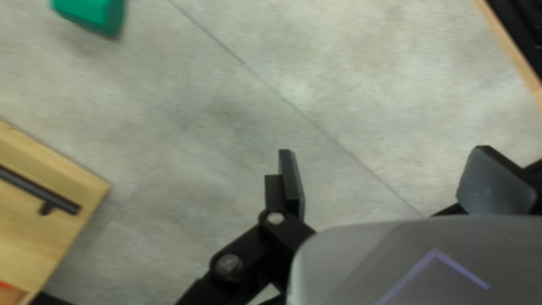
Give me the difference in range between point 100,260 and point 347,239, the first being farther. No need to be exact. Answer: 42 centimetres
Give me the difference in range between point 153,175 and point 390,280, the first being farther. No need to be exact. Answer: 31 centimetres
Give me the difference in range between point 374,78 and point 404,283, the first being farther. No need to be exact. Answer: 22 centimetres
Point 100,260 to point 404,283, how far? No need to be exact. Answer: 55 centimetres
